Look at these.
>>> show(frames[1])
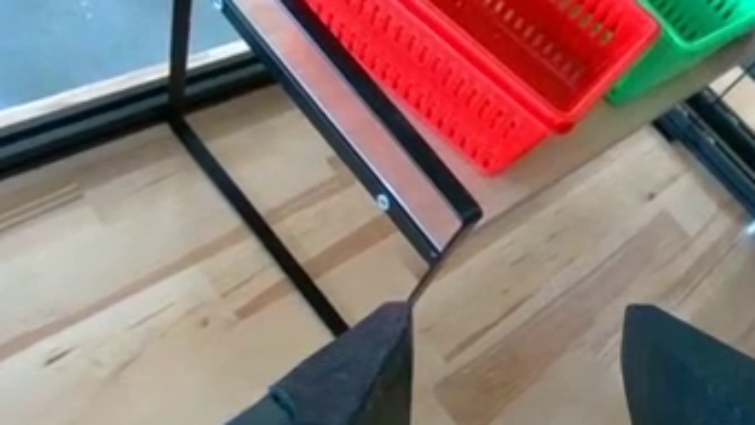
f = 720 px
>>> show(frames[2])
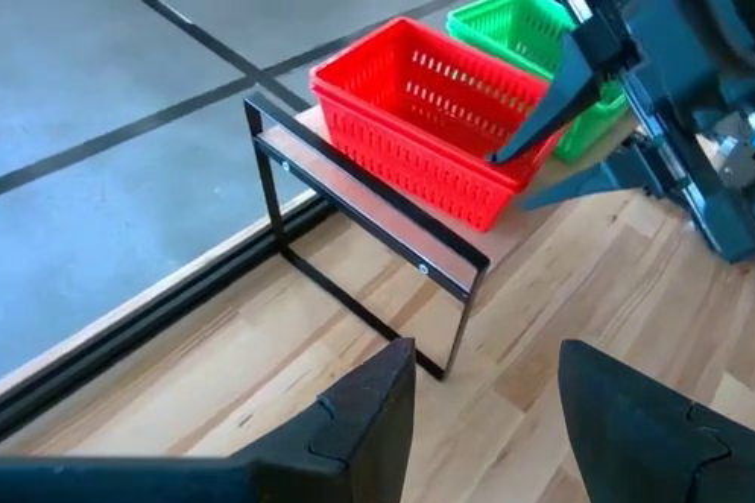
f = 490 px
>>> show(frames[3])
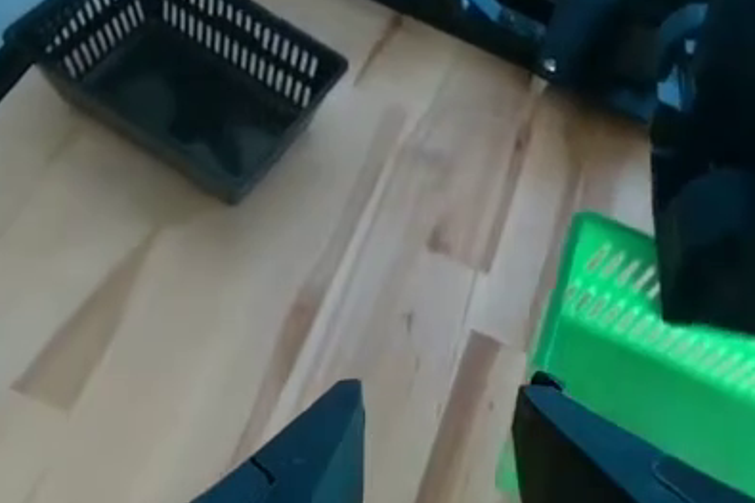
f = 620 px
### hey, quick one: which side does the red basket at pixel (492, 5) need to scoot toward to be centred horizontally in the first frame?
left

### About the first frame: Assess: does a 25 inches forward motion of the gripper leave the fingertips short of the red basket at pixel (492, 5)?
no

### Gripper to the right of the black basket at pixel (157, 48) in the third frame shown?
yes

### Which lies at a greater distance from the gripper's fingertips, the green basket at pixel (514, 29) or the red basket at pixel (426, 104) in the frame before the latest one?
the green basket

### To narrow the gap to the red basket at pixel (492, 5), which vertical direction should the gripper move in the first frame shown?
up

